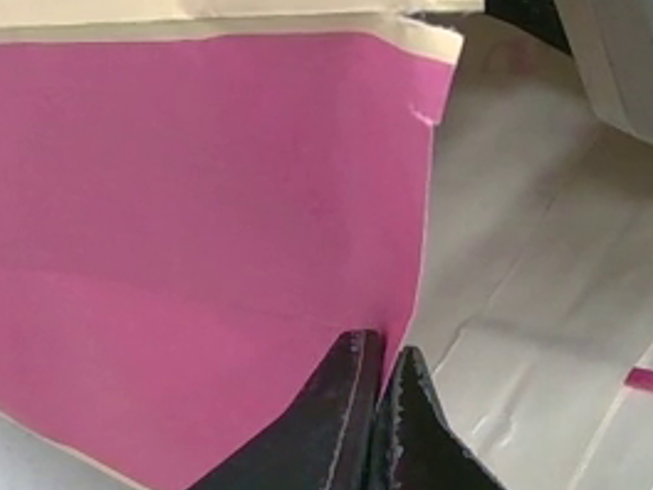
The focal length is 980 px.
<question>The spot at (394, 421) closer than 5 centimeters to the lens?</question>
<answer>no</answer>
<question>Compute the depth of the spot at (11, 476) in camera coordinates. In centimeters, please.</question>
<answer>31.4 centimeters</answer>
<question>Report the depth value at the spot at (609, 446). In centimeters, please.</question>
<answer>17.3 centimeters</answer>
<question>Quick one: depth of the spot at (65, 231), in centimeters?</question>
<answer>16.1 centimeters</answer>
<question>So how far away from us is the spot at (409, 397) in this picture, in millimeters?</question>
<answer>116 millimeters</answer>
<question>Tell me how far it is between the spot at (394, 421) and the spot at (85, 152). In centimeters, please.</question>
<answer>6.6 centimeters</answer>
